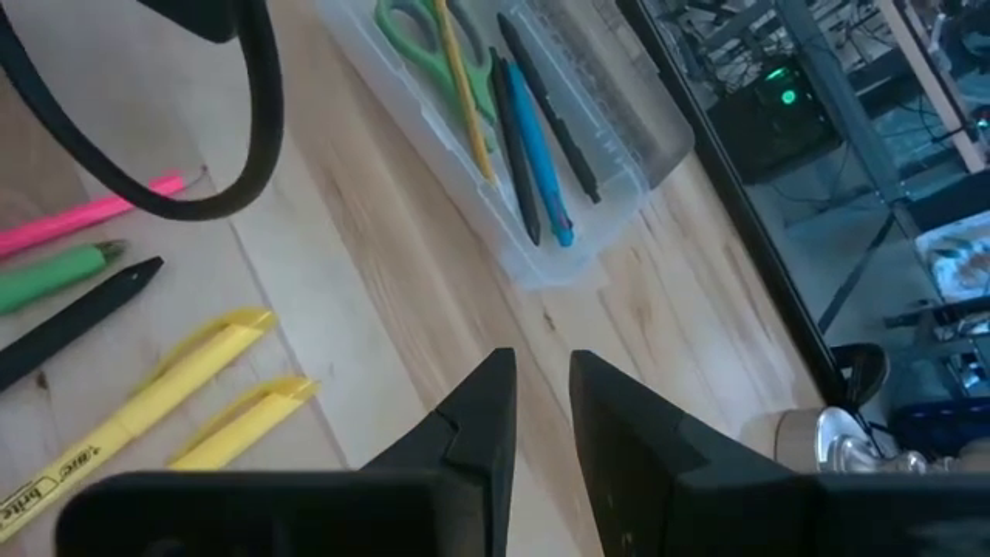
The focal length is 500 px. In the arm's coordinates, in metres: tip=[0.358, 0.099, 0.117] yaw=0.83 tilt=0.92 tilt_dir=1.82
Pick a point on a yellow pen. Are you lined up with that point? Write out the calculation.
Yellow pen: pixel (266, 404)
Going straight down, the gripper lands at: (332, 421)
Offset right in the picture ≈ -0.029 m
Offset up in the picture ≈ 0.003 m
Picture right, in the arm's axes = (cos(yaw), sin(yaw)) = (cos(0.83), sin(0.83)) = (0.675, 0.738)
Picture up, in the arm's axes = (-sin(yaw), cos(yaw)) = (-0.738, 0.675)
Move = offset right × picture right + offset up × picture up = -0.029 × (0.675, 0.738) + 0.003 × (-0.738, 0.675) = (-0.022, -0.019) m
Target = tip + move = (0.358, 0.099) + (-0.022, -0.019) = (0.336, 0.080) m
Length of the move = √((-0.022)² + (-0.019)²) = 0.029 m
Lined up (within 0.02 m)? 0.029 ≥ 0.02, so no
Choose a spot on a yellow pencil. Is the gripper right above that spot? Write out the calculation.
Yellow pencil: pixel (452, 47)
Going straight down, the gripper lands at: (332, 421)
Offset right in the picture ≈ 0.042 m
Offset up in the picture ≈ 0.224 m
Picture right, in the arm's axes = (cos(yaw), sin(yaw)) = (cos(0.83), sin(0.83)) = (0.675, 0.738)
Picture up, in the arm's axes = (-sin(yaw), cos(yaw)) = (-0.738, 0.675)
Move = offset right × picture right + offset up × picture up = 0.042 × (0.675, 0.738) + 0.224 × (-0.738, 0.675) = (-0.137, 0.182) m
Target = tip + move = (0.358, 0.099) + (-0.137, 0.182) = (0.221, 0.281) m
Length of the move = √((-0.137)² + 0.182²) = 0.228 m
Lined up (within 0.02 m)? 0.228 ≥ 0.02, so no
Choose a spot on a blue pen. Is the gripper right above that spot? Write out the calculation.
Blue pen: pixel (534, 140)
Going straight down, the gripper lands at: (332, 421)
Offset right in the picture ≈ 0.107 m
Offset up in the picture ≈ 0.185 m
Picture right, in the arm's axes = (cos(yaw), sin(yaw)) = (cos(0.83), sin(0.83)) = (0.675, 0.738)
Picture up, in the arm's axes = (-sin(yaw), cos(yaw)) = (-0.738, 0.675)
Move = offset right × picture right + offset up × picture up = 0.107 × (0.675, 0.738) + 0.185 × (-0.738, 0.675) = (-0.064, 0.204) m
Target = tip + move = (0.358, 0.099) + (-0.064, 0.204) = (0.294, 0.303) m
Length of the move = √((-0.064)² + 0.204²) = 0.214 m
Lined up (within 0.02 m)? 0.214 ≥ 0.02, so no
